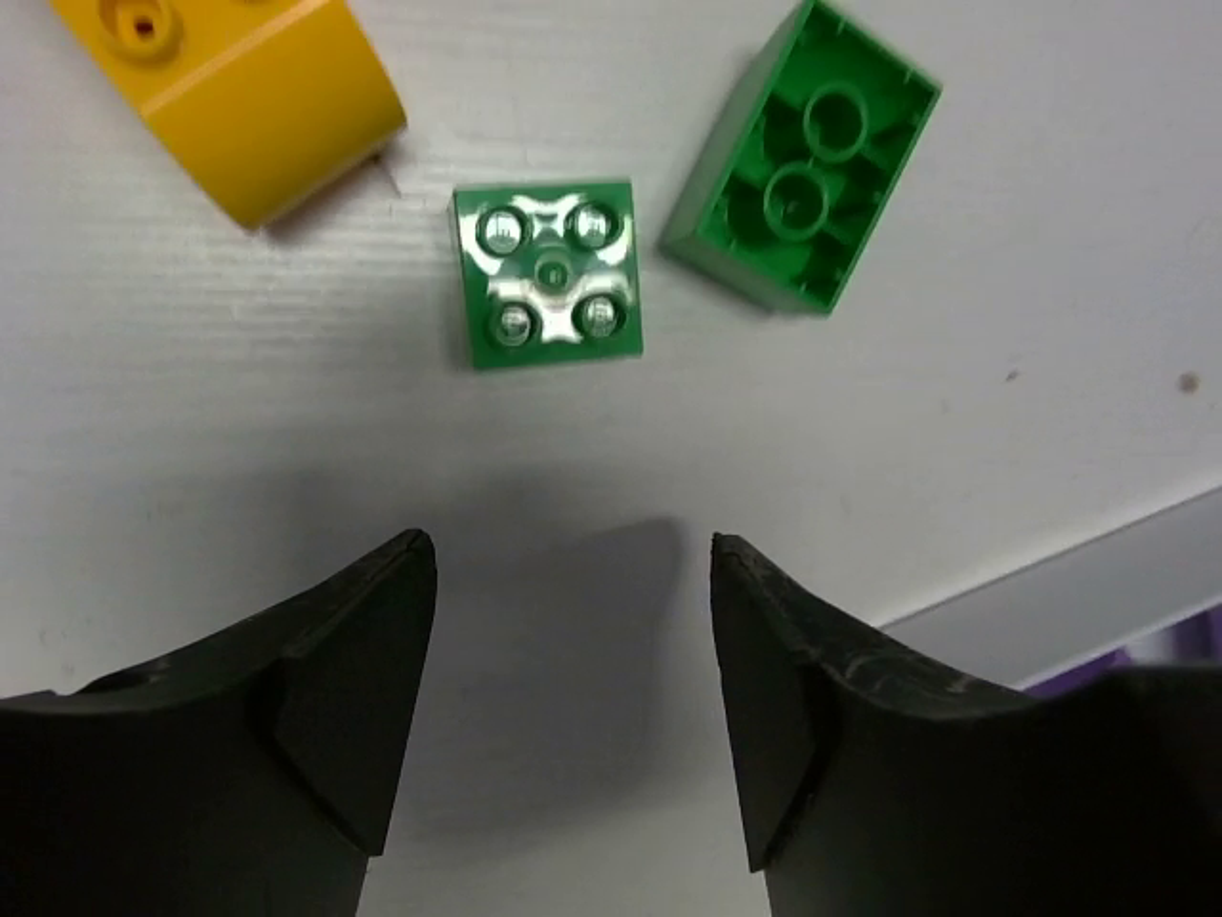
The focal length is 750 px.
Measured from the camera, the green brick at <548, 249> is 13.1 cm away.
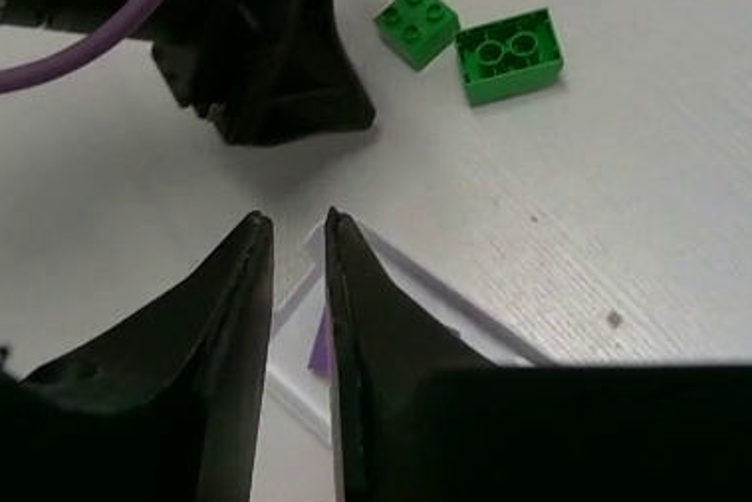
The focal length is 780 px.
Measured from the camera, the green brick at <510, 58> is 37.7 cm away.
